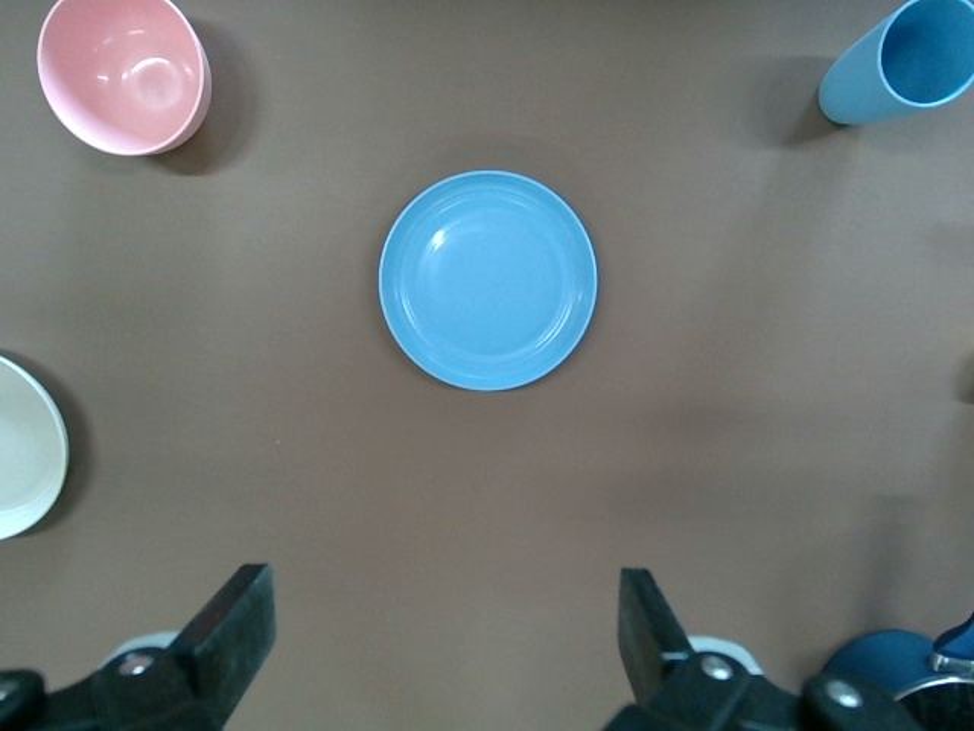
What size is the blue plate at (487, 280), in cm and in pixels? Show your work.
Real size ≈ 20.1 cm
Edge pixels: (410, 358), (565, 203)
Size in pixels = √((565 − 410)² + (358 − 203)²) = 219 px
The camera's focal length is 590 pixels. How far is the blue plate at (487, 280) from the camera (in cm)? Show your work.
Distance from the camera = focal length × real size / size in pixels = 590 × 20.1 / 219 = 54.2 cm
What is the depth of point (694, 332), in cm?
56.6
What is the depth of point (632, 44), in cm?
52.5
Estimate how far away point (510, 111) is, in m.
0.54
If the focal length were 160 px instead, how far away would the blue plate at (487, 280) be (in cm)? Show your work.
Distance from the camera = focal length × real size / size in pixels = 160 × 20.1 / 219 = 14.7 cm
